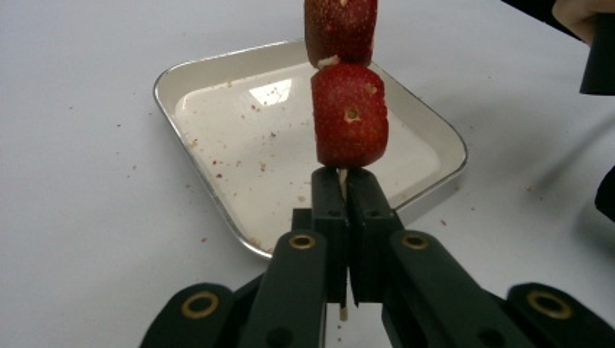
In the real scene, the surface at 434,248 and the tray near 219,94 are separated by 180 mm, point to point.
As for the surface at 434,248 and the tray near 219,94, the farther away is the tray near 219,94.
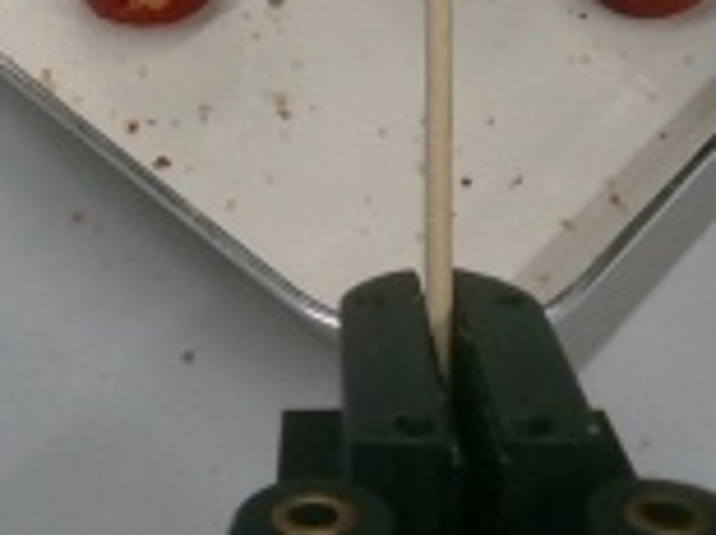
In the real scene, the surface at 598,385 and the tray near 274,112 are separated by 72 mm, point to point.
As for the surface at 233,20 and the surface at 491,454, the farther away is the surface at 233,20.
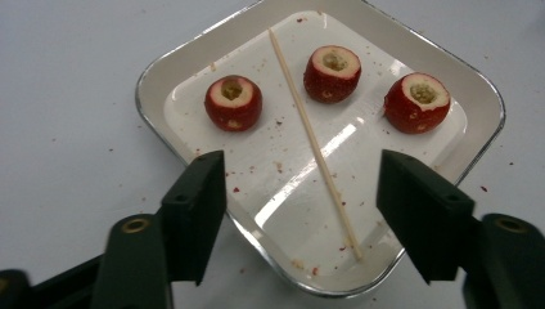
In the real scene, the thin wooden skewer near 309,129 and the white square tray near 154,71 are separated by 88 mm, point to point.
